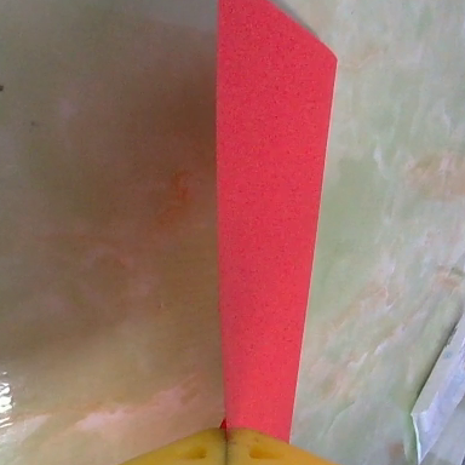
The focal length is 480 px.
Q: I need to point straight at the red paper at x=276, y=69. How much left/right, how much up/down?
A: Right: 0.5 inches and up: 2.3 inches.
Q: How far ahead of your fingertips is the red paper at x=276, y=69, counting only the way the gripper faces?
A: ~2.7 inches.
